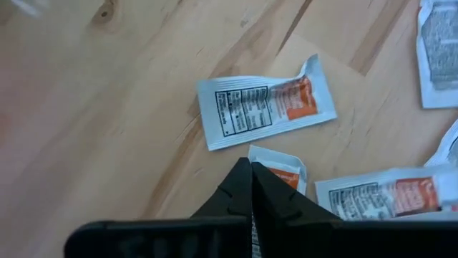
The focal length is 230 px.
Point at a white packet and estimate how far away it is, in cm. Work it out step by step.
Position in the image: (256, 107)
Edges: (202, 116), (327, 87)
Size in the image = √((327 - 202)² + (116 - 87)²) = 128 px
Real size ≈ 4.8 cm
Depth = focal length × real size / size in the image = 230 × 4.8 / 128 = 8.6 cm
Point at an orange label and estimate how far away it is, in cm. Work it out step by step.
Position in the image: (418, 197)
Edges: (395, 197), (435, 193)
Size in the image = √((435 - 395)² + (197 - 193)²) = 40 px
Real size ≈ 1.5 cm
Depth = focal length × real size / size in the image = 230 × 1.5 / 40 = 8.6 cm
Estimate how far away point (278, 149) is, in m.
0.088
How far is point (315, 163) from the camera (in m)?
0.088
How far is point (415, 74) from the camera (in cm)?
8.7
